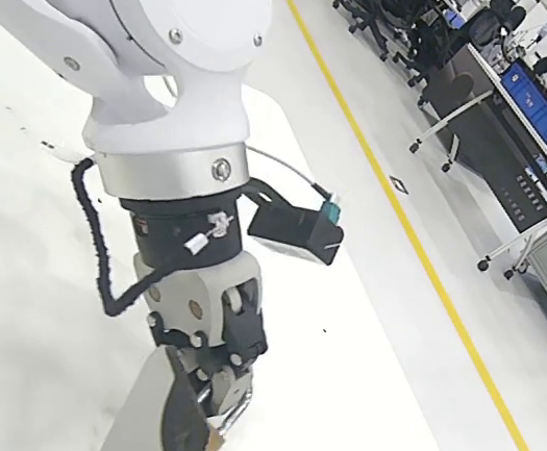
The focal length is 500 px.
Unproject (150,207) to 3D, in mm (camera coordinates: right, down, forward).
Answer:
(-61, -8, 286)

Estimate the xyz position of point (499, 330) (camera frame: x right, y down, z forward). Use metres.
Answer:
(1.189, 0.532, 2.401)

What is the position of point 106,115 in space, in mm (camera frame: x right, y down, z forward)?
(-75, -51, 271)

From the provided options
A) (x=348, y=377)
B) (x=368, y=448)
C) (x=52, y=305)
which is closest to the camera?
(x=52, y=305)

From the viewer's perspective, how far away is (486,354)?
216.0 centimetres

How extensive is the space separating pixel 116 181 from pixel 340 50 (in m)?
3.819

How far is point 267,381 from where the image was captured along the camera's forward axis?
43.0 cm

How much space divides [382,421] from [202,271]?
0.280 metres

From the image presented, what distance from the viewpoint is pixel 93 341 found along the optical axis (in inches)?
14.92

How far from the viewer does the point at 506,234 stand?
11.524ft

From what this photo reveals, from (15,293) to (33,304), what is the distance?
0.55 inches

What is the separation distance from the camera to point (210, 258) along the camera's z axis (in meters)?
0.297

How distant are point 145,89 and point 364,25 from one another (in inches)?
182.40

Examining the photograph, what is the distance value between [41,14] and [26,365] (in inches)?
8.53

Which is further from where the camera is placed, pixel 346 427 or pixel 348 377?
pixel 348 377

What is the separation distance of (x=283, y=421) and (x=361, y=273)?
1653 mm

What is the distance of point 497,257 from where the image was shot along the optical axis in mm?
3100

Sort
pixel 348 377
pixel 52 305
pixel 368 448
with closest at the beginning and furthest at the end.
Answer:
pixel 52 305 → pixel 368 448 → pixel 348 377

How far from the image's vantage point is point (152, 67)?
247 mm

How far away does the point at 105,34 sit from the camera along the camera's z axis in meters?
0.238

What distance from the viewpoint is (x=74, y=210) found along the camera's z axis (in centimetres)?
45.8
